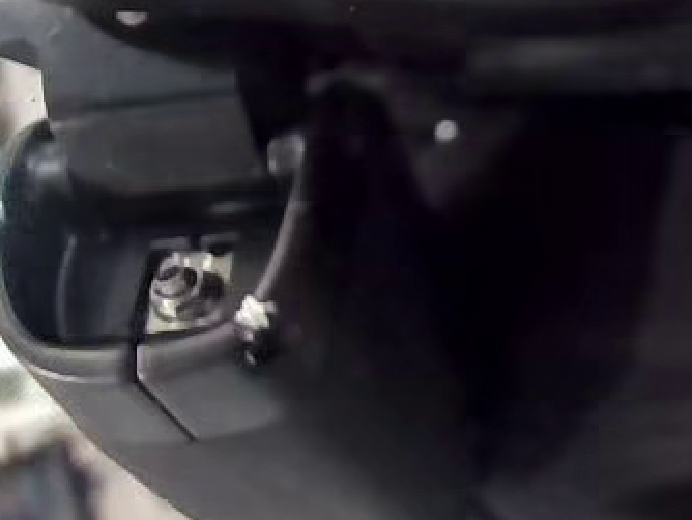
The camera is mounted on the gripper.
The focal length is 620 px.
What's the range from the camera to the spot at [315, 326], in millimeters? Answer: 73 mm
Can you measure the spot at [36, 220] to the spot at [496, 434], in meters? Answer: 0.07 m
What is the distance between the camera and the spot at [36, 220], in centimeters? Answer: 8 cm
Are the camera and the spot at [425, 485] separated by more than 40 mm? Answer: yes
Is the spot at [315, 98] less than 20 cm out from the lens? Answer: yes
